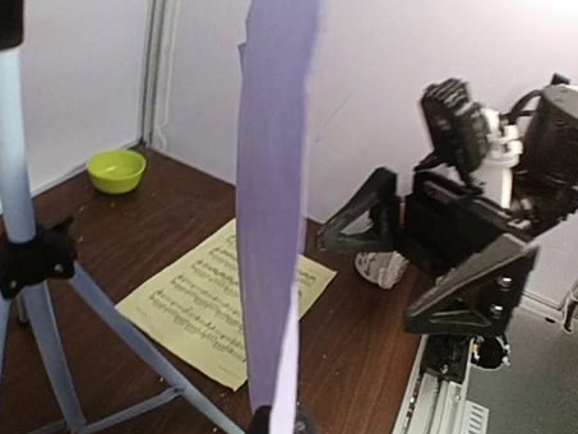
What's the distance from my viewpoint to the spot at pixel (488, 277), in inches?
Close to 8.6 in.
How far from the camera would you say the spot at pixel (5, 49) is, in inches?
Depth: 6.2 in.
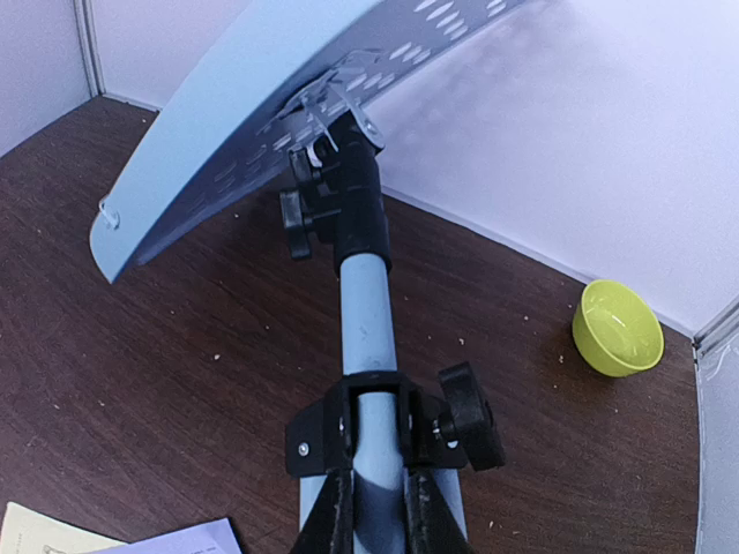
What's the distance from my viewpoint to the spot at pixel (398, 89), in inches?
Close to 16.6 in.
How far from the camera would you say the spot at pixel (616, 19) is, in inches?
Depth: 10.7 in.
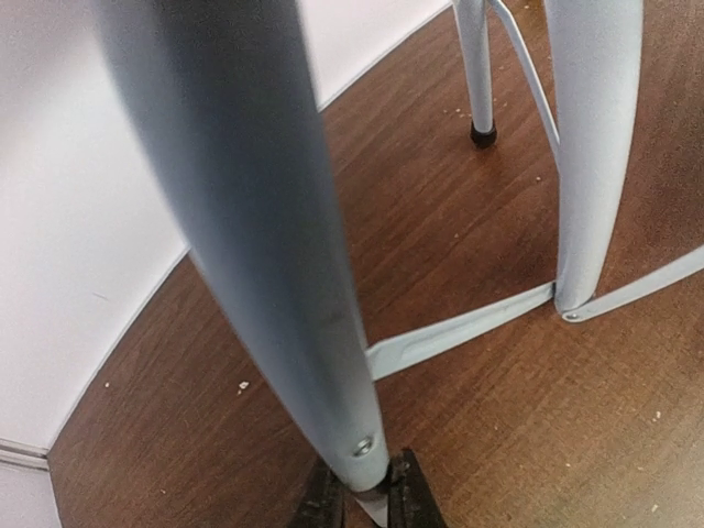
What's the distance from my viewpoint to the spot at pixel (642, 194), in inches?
Close to 7.4 in.
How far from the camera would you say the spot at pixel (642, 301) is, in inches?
Depth: 6.5 in.
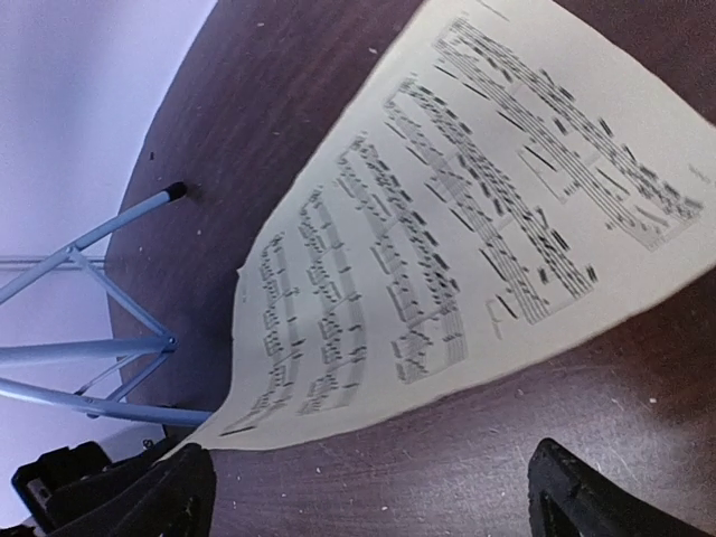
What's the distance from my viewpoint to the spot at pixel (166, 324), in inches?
Close to 18.2 in.
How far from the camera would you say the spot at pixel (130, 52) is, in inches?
Depth: 16.6 in.
